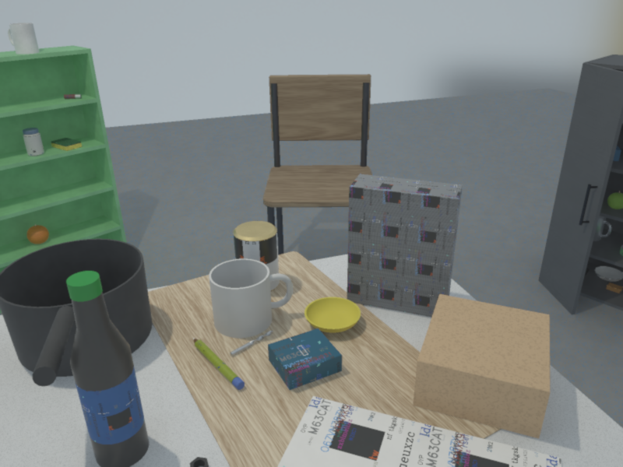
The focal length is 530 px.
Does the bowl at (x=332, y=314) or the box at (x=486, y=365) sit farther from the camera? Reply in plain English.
That's the bowl.

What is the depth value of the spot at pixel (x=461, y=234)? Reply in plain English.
That's 2738 mm.

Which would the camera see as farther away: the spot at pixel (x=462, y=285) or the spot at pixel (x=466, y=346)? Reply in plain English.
The spot at pixel (x=462, y=285) is further away.

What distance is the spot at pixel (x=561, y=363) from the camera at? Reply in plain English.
I'd say 1819 mm.

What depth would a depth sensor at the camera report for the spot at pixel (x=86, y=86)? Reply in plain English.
Roughly 2174 mm from the viewpoint.

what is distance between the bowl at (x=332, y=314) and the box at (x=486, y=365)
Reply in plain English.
Looks like 281 mm.

